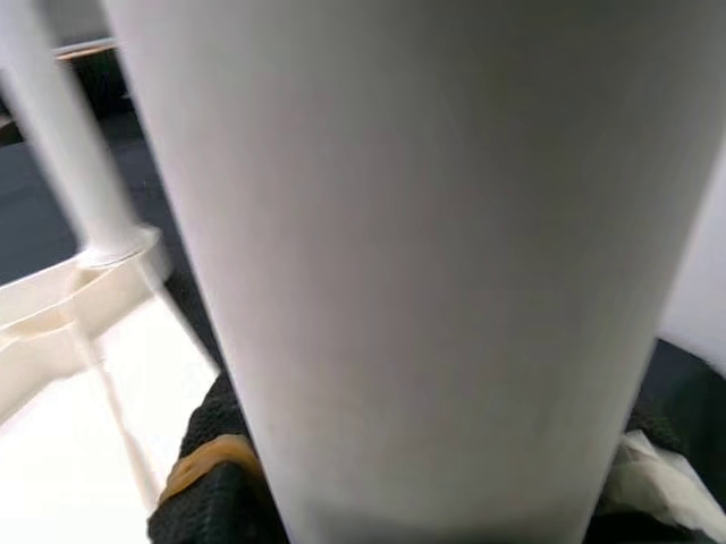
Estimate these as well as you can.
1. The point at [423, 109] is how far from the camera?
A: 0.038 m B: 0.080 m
A: 0.038 m
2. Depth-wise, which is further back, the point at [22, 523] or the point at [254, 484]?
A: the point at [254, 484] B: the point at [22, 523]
B: the point at [22, 523]
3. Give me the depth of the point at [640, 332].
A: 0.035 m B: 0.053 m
B: 0.053 m
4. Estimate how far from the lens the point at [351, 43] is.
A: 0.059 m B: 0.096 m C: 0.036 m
C: 0.036 m
